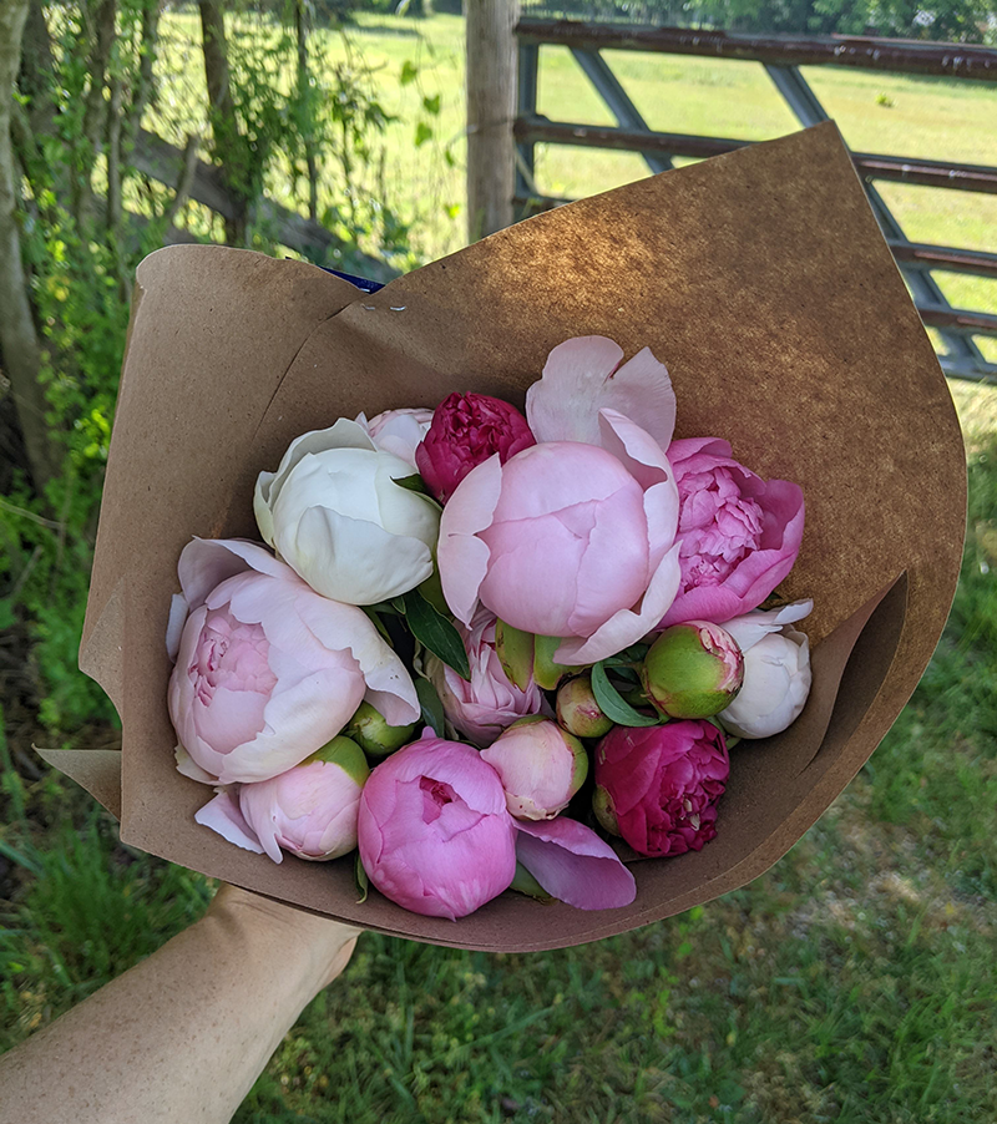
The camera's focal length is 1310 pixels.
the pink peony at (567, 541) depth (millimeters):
480
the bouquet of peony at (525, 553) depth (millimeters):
482
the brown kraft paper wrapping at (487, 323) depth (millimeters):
572
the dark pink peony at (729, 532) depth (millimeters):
521
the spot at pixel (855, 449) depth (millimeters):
544
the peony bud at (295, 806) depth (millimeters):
508
